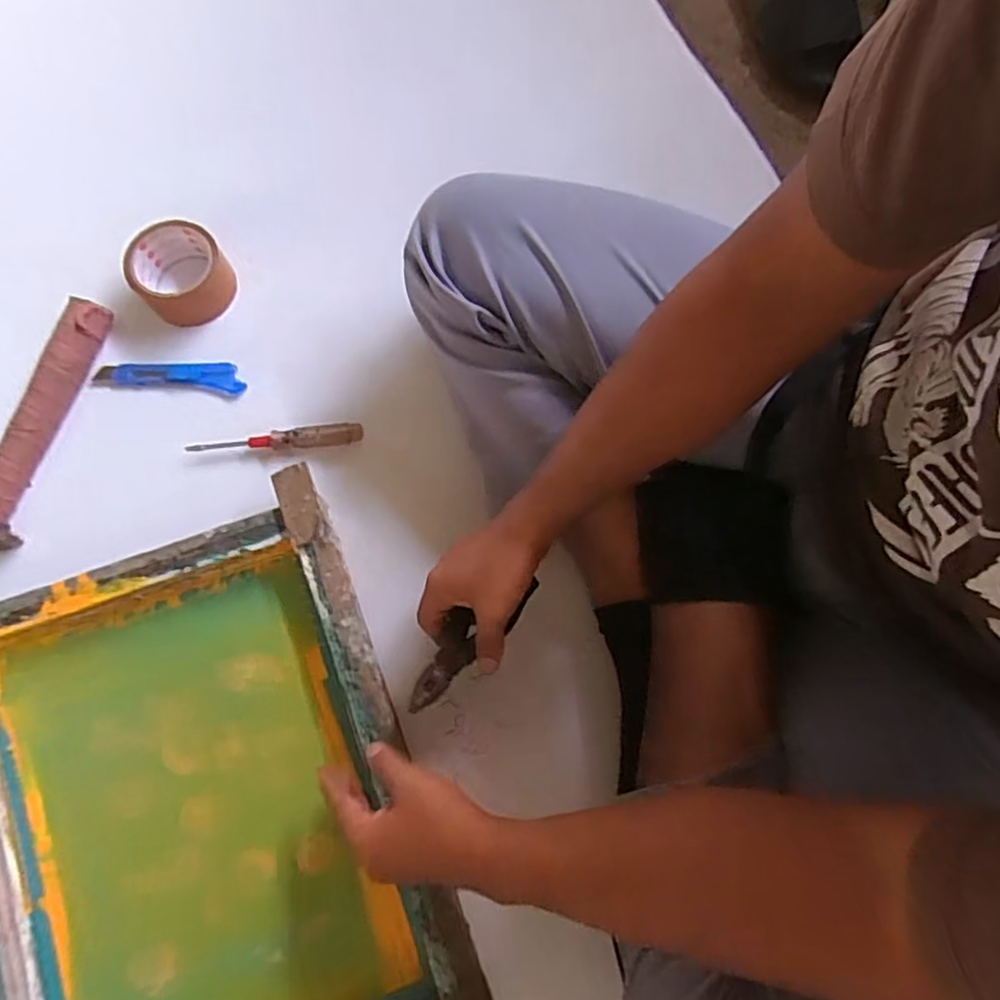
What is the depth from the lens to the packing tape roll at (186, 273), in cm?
67.5
